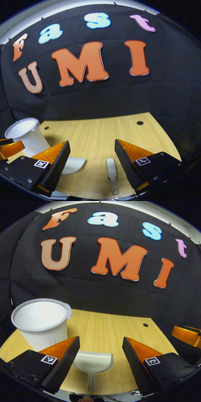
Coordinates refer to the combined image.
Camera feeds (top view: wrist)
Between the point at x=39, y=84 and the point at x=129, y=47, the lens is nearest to the point at x=129, y=47.
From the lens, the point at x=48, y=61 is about 14 inches away.
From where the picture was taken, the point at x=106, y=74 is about 16 inches away.
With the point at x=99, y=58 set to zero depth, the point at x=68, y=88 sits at 3 inches.
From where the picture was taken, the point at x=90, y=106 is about 20 inches away.
